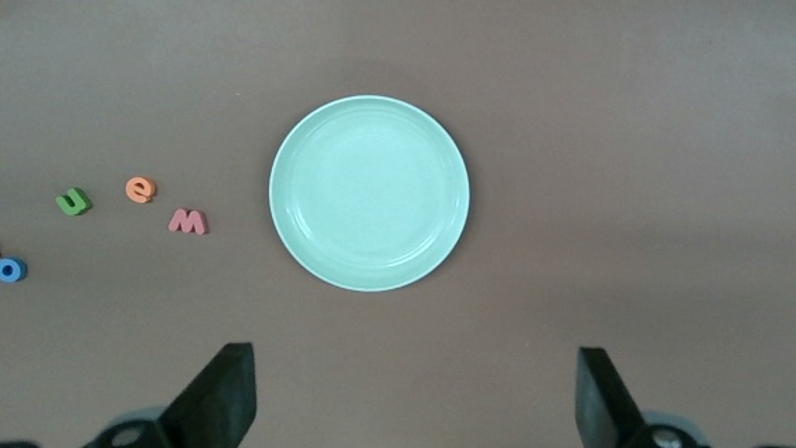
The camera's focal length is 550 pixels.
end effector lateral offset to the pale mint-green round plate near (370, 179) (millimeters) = 74 to the left
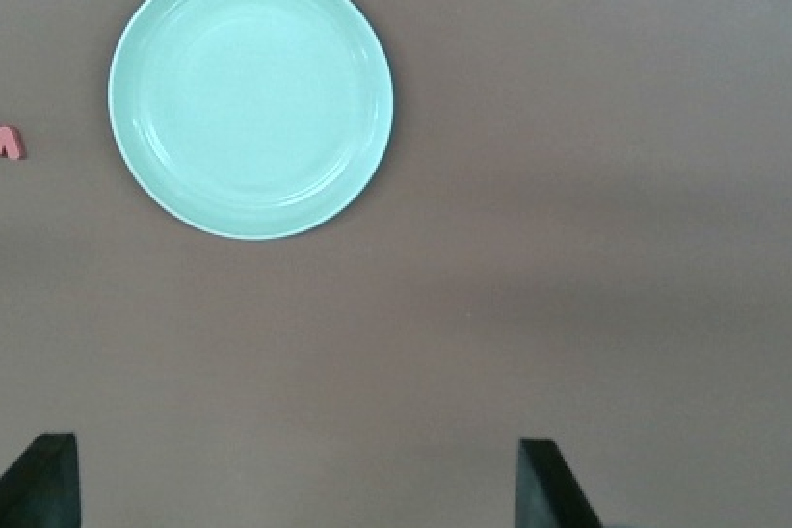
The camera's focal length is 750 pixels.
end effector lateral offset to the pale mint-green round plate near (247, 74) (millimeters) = 62 to the left
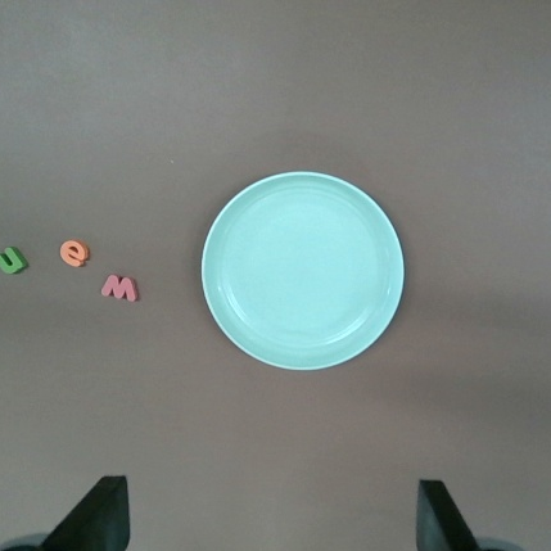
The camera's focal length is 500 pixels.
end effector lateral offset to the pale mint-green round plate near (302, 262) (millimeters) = 6 to the right
